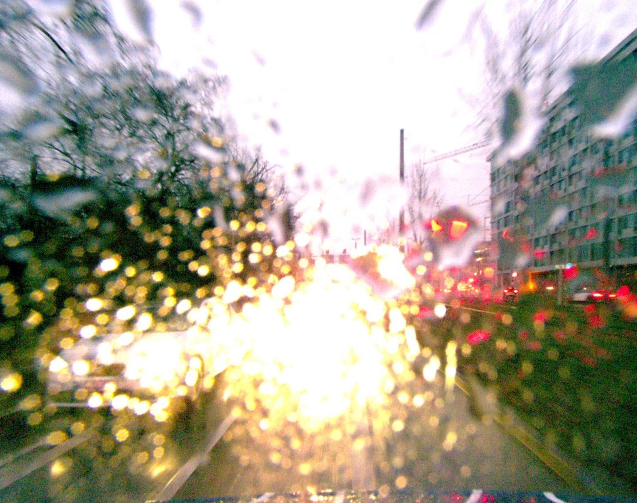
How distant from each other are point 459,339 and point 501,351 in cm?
183

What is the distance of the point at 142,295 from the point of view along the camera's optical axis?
17.6m

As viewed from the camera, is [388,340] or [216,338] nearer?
[216,338]

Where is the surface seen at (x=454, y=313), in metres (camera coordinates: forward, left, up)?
(20.61, -7.21, -3.27)

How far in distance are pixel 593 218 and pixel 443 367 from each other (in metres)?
61.3

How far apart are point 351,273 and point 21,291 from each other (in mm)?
9532

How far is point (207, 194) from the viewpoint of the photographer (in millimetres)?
25574

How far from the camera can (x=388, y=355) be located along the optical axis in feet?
30.1

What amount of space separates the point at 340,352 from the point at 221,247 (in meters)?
15.7

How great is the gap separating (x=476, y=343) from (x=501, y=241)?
29164mm

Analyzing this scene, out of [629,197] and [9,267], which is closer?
[9,267]

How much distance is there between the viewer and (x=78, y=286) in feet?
52.8

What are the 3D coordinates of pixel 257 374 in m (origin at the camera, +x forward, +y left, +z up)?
(7.83, 1.17, -2.42)

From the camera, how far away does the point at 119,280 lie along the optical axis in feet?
54.4

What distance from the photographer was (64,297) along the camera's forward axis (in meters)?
12.4

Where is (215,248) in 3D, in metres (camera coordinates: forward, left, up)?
(28.29, 6.90, 0.08)

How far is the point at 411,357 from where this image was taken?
28.7 feet

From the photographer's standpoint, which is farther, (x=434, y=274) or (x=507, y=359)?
(x=434, y=274)

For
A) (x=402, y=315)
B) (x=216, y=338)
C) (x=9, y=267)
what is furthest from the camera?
(x=402, y=315)

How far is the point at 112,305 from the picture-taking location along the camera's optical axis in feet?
54.2

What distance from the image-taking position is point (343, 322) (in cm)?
1543

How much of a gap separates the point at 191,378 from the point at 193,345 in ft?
1.72

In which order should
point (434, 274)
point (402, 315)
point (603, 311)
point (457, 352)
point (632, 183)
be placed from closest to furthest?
point (457, 352) → point (402, 315) → point (603, 311) → point (632, 183) → point (434, 274)
